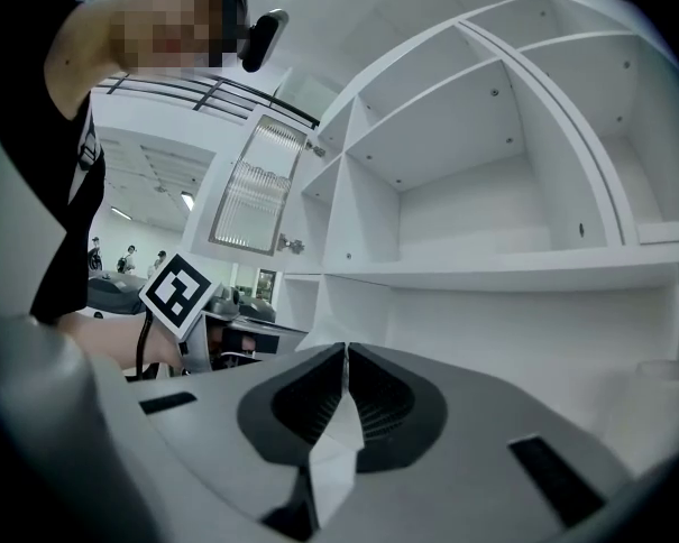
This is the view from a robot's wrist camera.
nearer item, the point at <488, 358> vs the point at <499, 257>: The point at <499, 257>
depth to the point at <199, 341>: 12.3 centimetres
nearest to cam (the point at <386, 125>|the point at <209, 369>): The point at <209, 369>
